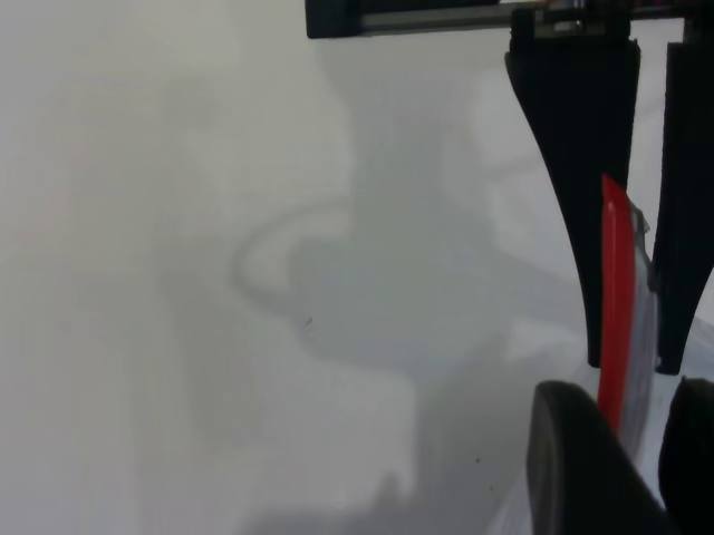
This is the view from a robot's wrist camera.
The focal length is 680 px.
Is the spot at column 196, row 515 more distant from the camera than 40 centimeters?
No.
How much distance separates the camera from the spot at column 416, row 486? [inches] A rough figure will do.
11 inches.
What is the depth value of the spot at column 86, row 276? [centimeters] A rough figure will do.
30 centimeters.
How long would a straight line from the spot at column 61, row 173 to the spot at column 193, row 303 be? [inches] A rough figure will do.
3 inches.
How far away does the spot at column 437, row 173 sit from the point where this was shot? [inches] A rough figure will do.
13 inches.
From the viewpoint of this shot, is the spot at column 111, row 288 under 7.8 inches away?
No.
